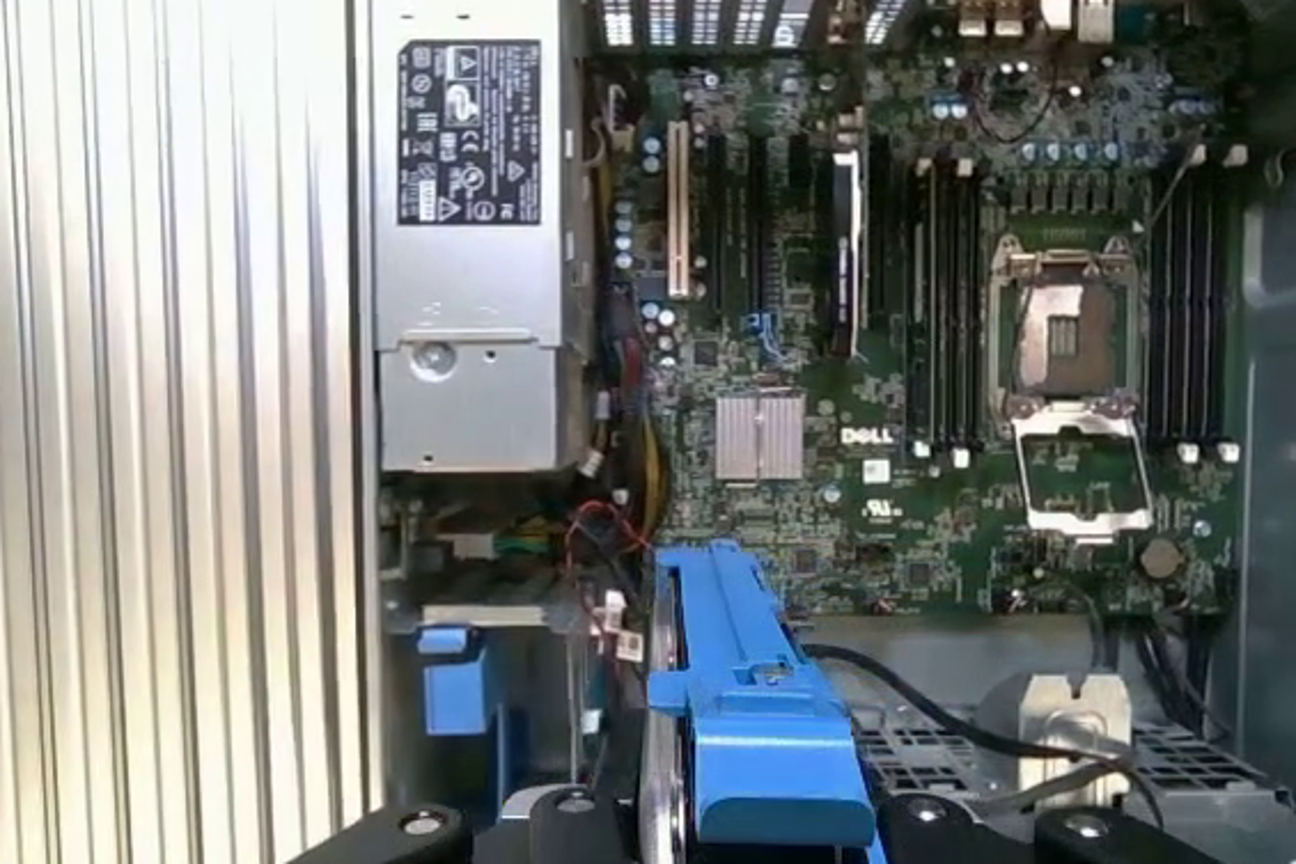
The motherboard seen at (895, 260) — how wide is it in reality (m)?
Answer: About 0.305 m.
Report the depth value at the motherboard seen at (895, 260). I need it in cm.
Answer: About 45.5 cm.
